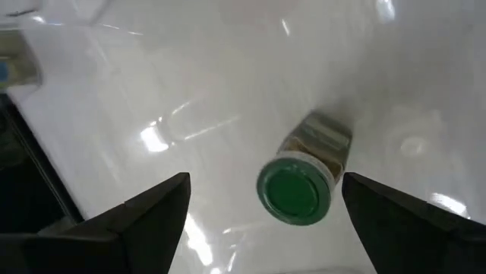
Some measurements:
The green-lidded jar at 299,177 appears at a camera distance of 13.4 centimetres.
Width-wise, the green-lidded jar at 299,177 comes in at 3.7 centimetres.
